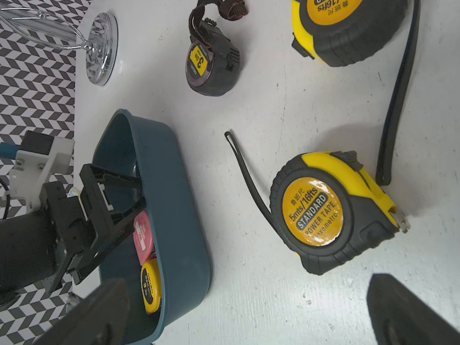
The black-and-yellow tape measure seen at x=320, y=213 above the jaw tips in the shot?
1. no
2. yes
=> 2
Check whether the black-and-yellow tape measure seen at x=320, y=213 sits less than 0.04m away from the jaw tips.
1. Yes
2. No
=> 2
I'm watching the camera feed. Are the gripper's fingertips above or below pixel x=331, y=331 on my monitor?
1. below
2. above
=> 2
